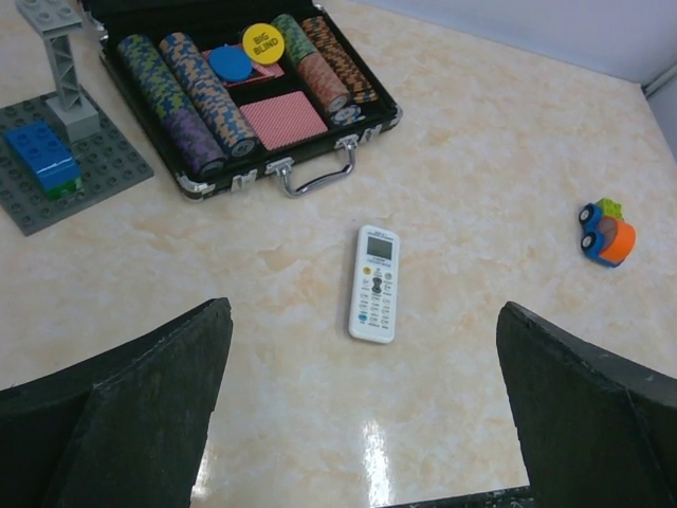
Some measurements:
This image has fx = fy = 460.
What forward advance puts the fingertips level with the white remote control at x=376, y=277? 0.216 m ahead.
